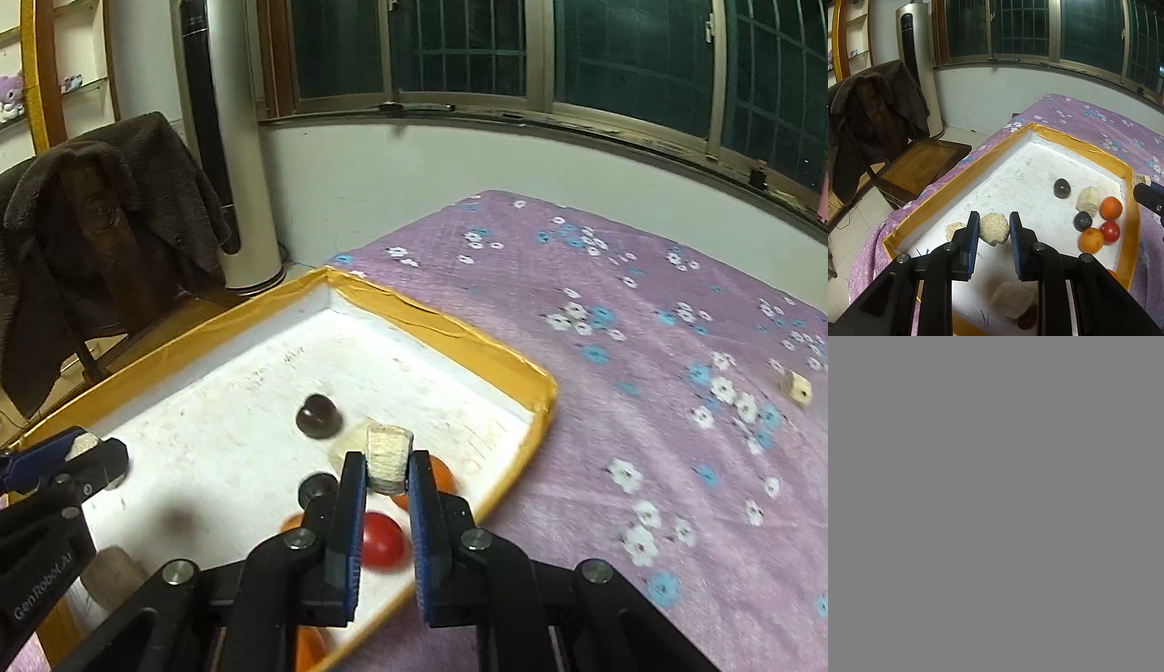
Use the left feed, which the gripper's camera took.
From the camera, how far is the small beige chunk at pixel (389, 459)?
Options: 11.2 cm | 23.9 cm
11.2 cm
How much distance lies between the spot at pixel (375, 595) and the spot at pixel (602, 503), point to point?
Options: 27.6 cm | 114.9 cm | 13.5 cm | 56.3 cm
13.5 cm
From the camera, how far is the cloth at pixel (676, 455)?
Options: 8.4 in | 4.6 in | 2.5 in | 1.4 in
8.4 in
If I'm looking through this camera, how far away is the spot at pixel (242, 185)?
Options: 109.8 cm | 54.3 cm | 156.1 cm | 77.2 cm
156.1 cm
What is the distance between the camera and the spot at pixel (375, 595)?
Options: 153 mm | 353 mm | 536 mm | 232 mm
153 mm
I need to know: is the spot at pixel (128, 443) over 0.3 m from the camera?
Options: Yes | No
No
